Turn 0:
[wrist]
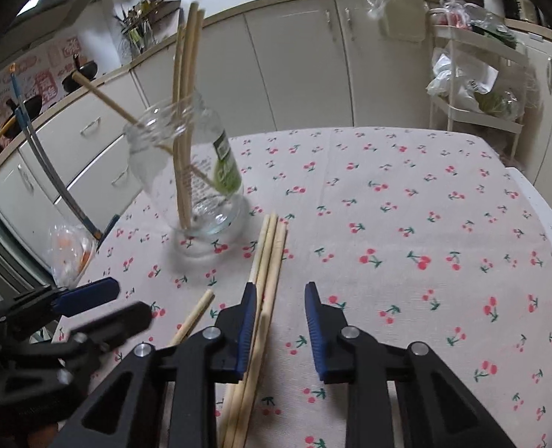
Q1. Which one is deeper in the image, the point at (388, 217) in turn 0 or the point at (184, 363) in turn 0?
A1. Looks like the point at (388, 217) in turn 0.

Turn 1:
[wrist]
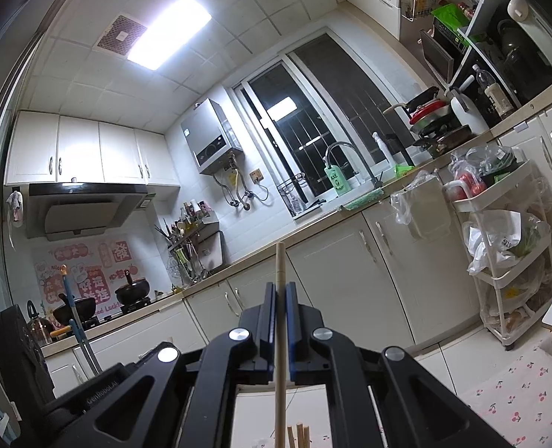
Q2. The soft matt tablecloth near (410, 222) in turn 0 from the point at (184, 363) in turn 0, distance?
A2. approx 17.5 cm

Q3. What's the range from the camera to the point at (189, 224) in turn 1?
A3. 173.5 cm or so.

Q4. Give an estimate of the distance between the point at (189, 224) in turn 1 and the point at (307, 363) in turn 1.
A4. Best guess: 180.7 cm.

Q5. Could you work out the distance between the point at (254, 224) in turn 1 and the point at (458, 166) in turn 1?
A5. 136.0 cm

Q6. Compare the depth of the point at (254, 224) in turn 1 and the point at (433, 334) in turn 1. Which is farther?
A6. The point at (254, 224) in turn 1 is more distant.

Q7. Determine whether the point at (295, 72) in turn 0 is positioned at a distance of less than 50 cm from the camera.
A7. no

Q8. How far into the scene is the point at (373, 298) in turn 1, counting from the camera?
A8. 87.1 cm, roughly.

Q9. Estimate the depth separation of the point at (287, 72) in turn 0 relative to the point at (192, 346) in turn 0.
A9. Roughly 75.8 cm.

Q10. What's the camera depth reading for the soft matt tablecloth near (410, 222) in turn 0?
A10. Estimated at 15.9 cm.

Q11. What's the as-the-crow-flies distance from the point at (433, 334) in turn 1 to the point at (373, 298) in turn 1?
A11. roughly 36.5 cm

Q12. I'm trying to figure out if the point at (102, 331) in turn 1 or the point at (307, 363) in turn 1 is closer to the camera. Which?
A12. The point at (307, 363) in turn 1 is closer to the camera.

